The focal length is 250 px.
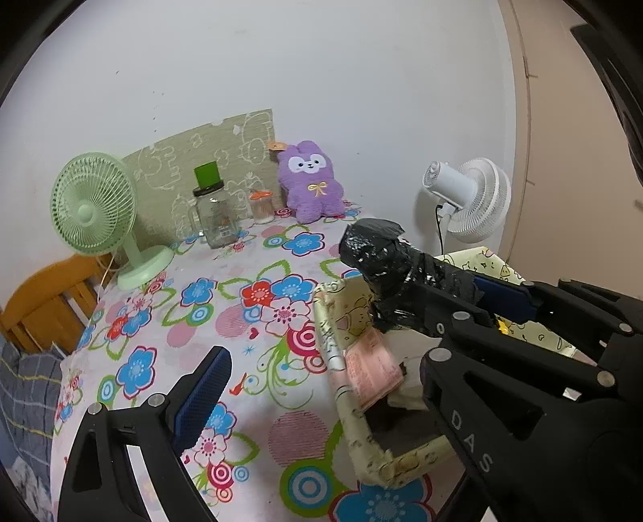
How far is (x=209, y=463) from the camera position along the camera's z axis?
0.17 metres

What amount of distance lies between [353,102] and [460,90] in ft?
1.50

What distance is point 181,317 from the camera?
352 mm

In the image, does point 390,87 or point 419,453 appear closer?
point 419,453

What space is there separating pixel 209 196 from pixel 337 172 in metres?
0.38

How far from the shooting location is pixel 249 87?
18.10 inches

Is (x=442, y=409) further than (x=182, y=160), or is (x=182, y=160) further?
(x=182, y=160)

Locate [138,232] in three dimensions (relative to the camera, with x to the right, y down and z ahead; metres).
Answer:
(-0.529, -0.137, 0.548)

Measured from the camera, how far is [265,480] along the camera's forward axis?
16.3cm

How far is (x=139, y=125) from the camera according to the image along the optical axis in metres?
0.40

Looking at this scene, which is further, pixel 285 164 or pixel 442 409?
pixel 285 164

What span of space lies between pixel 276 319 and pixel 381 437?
20.8 cm

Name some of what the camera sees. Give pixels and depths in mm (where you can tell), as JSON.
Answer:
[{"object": "roll", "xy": [382, 257], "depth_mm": 122}, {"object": "small orange-capped jar", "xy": [261, 207], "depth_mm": 574}, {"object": "green lid", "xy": [207, 175], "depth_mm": 443}, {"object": "purple plush bunny", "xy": [312, 181], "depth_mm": 537}, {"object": "floral tablecloth", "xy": [225, 305], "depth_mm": 362}, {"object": "wooden chair", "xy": [44, 305]}]

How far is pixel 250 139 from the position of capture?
0.54 metres

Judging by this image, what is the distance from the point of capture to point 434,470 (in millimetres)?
150

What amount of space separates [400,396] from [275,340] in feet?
0.61

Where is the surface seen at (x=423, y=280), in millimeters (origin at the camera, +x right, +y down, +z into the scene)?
(51, 0, 121)

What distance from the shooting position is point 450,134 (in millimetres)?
697
